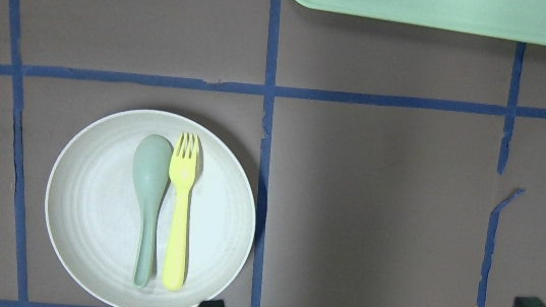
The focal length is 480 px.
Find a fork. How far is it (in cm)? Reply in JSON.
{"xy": [186, 148], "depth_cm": 45.3}
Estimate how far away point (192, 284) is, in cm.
48.8
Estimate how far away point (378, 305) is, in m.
0.506
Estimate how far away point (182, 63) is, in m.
0.453
